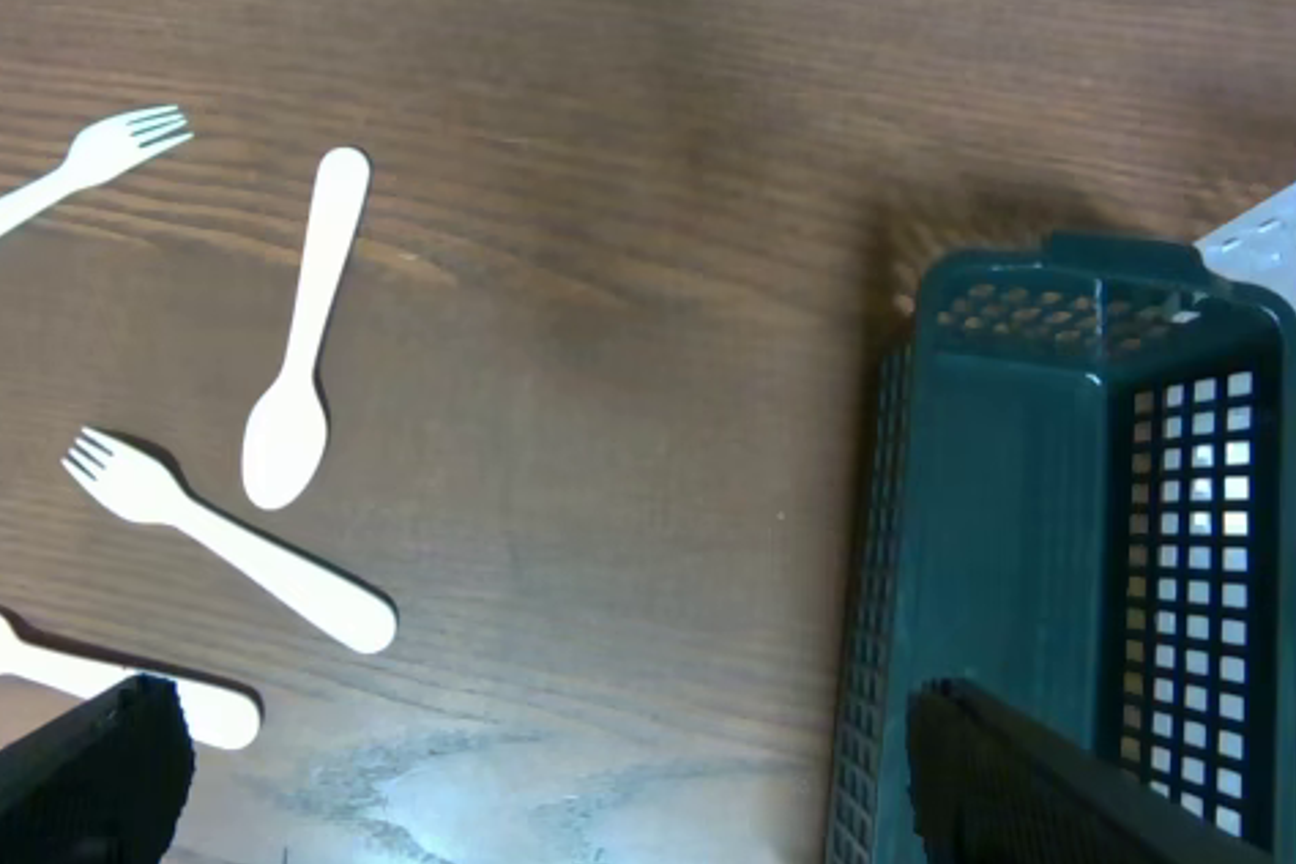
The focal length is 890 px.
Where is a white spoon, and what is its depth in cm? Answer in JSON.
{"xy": [288, 422], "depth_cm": 37.9}
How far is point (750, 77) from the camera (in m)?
0.402
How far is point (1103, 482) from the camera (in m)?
0.371
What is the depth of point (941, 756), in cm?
8.7
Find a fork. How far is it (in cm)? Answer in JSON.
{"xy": [135, 135], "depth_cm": 39.8}
